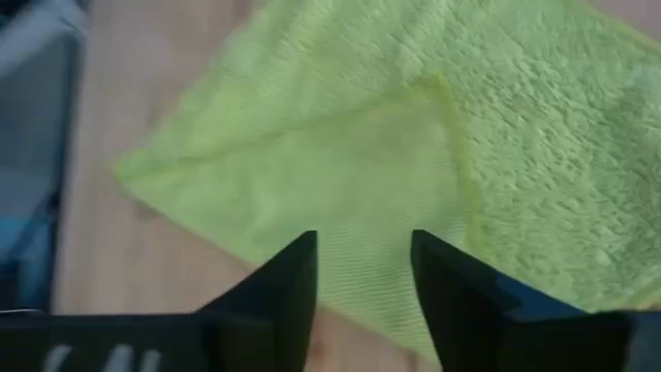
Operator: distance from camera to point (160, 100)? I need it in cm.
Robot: 28.1 centimetres
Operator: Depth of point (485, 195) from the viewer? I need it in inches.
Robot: 6.2 inches
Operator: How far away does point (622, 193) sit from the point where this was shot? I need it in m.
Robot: 0.135 metres
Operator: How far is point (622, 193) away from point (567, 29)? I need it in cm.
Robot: 8.1 centimetres
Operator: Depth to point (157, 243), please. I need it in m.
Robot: 0.246 metres
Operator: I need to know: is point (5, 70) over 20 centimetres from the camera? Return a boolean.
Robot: true
